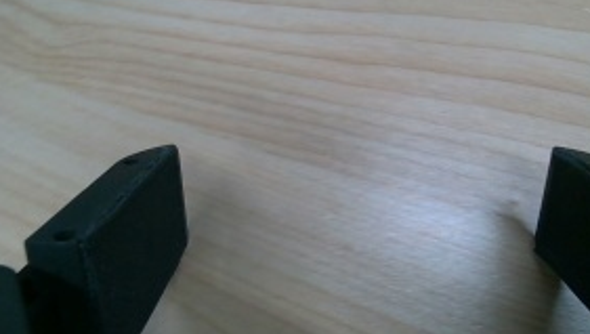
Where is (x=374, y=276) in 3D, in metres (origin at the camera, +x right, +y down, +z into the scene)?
(0.018, 0.024, 0.102)

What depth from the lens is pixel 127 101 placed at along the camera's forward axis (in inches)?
4.83

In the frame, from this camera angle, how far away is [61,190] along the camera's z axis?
0.113 meters

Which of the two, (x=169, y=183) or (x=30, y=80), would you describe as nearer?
(x=169, y=183)

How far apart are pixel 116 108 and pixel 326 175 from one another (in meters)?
0.058

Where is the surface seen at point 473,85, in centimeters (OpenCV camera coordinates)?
(4.9, -2.2, 12.1)

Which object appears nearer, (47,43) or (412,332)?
(412,332)

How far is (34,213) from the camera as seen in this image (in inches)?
4.37

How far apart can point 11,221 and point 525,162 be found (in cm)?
12.5

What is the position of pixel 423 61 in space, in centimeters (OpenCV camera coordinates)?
(3.6, -2.9, 12.5)

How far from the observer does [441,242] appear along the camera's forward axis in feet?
0.341

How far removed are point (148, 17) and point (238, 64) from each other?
32 mm

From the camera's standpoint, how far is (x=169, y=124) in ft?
0.392

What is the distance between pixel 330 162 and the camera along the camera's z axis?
0.373 feet

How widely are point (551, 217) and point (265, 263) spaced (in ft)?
0.197

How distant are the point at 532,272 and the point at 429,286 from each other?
24 mm

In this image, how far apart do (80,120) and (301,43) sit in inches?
2.44

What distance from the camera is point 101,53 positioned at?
0.130 metres

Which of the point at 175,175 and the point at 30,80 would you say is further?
the point at 30,80

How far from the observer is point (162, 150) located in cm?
8.6

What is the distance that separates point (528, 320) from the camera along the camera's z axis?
0.316 ft
